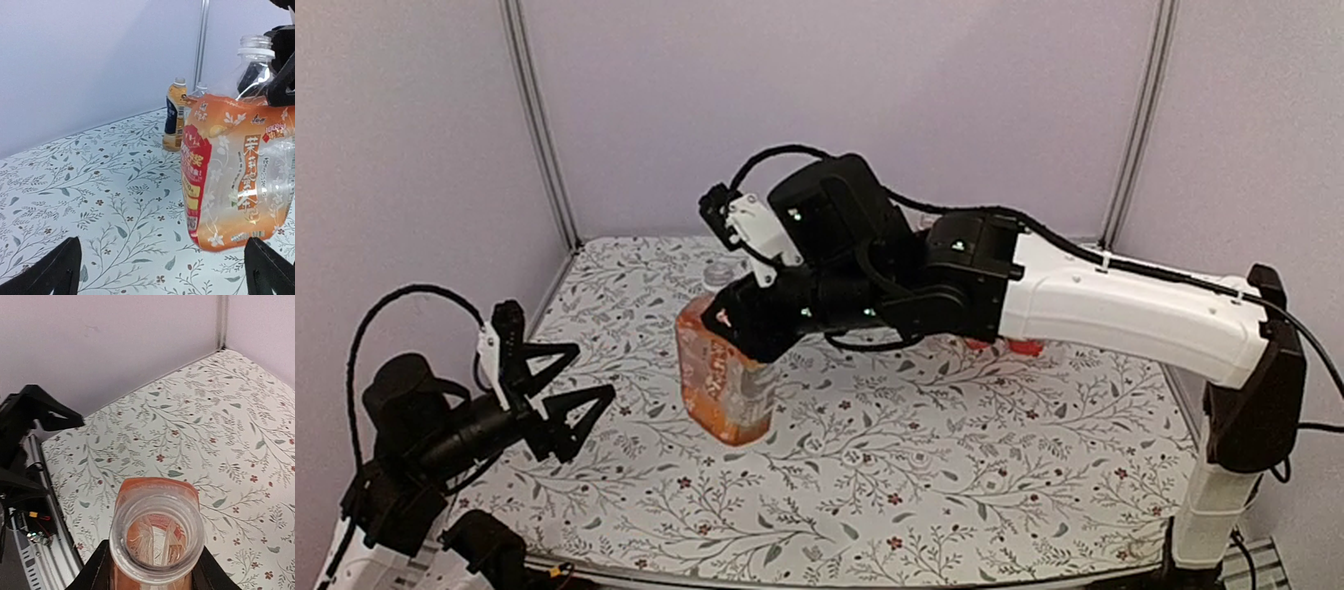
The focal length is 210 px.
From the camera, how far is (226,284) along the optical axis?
0.903 ft

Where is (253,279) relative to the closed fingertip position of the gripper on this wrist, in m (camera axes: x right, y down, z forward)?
(0.042, 0.013, -0.017)

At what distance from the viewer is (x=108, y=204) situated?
16.98 inches

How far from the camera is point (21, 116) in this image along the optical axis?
1.843 ft

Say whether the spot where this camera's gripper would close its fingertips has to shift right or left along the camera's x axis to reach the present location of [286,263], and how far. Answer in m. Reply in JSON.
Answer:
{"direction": "right", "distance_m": 0.047}

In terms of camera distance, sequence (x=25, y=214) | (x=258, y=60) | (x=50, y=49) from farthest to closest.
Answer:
(x=50, y=49) > (x=25, y=214) > (x=258, y=60)

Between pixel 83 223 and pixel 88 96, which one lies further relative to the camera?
pixel 88 96

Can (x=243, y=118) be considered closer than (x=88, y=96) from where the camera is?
Yes

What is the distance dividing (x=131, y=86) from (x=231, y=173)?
70.2 cm

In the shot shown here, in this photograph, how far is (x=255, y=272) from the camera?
0.08 meters

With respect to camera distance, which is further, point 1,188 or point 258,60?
point 1,188

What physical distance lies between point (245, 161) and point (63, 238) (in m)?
0.34

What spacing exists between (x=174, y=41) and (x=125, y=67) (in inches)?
10.99

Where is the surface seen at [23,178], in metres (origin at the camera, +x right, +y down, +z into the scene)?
(-0.323, 0.082, 0.479)

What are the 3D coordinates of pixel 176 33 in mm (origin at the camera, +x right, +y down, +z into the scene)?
(122, -499, 823)

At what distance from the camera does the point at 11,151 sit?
577 millimetres

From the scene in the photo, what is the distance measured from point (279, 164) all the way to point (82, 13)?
659 millimetres

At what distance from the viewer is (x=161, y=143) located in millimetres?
653

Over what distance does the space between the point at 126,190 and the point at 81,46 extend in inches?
18.27

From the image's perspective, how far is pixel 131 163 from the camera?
56.3 centimetres

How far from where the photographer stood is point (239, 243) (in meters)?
0.17

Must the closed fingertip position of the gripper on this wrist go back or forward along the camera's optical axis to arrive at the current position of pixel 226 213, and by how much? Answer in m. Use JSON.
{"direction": "forward", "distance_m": 0.074}

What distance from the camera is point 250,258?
8.4cm

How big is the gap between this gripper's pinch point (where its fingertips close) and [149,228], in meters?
0.31

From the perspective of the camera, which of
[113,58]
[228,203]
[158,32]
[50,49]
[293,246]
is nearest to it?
[228,203]

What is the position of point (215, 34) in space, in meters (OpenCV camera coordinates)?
(0.320, -0.545, 0.873)

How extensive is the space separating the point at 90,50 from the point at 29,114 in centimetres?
28.2
